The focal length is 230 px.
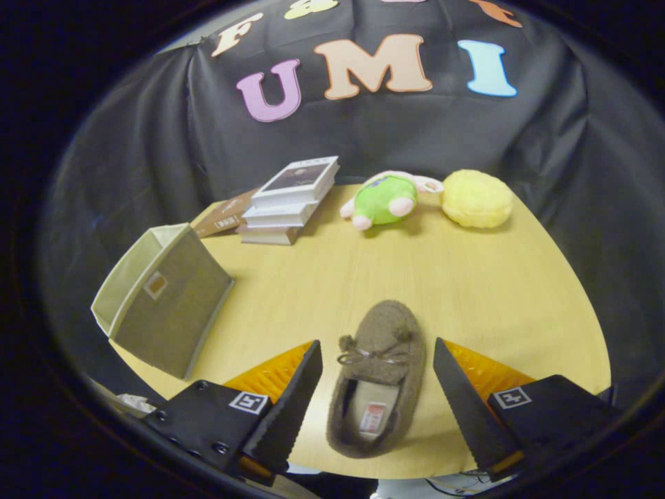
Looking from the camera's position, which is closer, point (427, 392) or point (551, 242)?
point (427, 392)

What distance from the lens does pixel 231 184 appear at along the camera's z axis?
995 millimetres

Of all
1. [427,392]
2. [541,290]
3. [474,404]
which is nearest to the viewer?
[474,404]

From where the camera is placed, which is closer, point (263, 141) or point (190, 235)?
point (190, 235)

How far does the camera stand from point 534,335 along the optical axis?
0.670 feet

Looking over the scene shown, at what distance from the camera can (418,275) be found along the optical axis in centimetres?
36.0

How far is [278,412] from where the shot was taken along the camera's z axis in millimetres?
67

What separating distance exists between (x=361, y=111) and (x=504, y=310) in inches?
30.10

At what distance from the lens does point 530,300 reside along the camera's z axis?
0.819ft

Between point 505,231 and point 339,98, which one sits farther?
point 339,98

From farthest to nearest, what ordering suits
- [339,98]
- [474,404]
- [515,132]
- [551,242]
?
[339,98] > [515,132] > [551,242] > [474,404]

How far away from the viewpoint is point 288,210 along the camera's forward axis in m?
0.487

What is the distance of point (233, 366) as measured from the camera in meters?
0.292

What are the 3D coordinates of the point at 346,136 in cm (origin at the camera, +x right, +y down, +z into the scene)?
(2.7, -46.0, 72.2)

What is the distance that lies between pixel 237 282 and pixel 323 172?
369 millimetres

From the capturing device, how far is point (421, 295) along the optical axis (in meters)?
0.326

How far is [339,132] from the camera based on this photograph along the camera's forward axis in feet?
2.352

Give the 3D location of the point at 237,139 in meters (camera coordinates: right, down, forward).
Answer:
(-0.455, -0.553, 0.843)

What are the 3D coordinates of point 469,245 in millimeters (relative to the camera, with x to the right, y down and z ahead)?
(259, -11, 378)

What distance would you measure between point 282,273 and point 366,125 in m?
0.612

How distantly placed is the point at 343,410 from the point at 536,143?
36.25 inches

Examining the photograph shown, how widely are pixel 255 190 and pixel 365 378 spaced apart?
668mm

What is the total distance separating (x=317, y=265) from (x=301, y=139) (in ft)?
2.075
